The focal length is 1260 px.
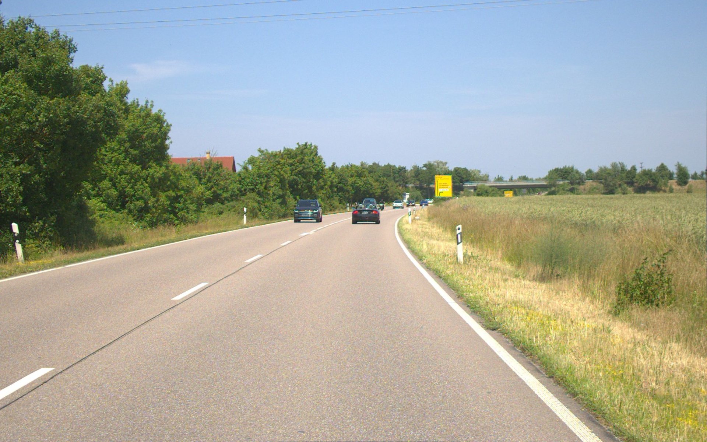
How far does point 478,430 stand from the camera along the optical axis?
846cm

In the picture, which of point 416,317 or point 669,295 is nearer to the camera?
point 416,317

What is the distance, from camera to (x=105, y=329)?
1499cm

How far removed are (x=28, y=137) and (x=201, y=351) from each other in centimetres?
2796

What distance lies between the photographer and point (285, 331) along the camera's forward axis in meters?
14.9

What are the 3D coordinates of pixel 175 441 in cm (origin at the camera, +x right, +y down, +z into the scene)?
(-113, 143, 807)

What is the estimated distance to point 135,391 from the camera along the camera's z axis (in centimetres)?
1020

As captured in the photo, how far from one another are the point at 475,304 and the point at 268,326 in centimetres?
440

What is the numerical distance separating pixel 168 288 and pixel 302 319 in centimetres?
614

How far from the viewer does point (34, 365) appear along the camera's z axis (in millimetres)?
11682

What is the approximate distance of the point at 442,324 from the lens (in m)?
15.7

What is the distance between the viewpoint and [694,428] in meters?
8.53

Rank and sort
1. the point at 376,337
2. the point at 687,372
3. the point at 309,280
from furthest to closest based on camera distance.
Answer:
the point at 309,280 > the point at 376,337 > the point at 687,372

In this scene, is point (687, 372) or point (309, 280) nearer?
point (687, 372)

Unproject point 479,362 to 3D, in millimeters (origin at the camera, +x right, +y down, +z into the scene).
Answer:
(1228, 1390, 12052)

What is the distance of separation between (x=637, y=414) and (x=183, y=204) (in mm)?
62626

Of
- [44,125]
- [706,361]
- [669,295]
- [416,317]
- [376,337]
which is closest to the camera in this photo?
[706,361]

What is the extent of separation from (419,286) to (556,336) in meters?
8.75

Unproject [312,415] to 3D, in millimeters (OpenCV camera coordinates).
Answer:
(-280, 1421, 9072)

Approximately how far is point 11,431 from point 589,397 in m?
4.21

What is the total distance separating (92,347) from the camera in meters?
13.2

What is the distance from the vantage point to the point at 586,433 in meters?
8.38

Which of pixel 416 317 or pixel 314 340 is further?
pixel 416 317
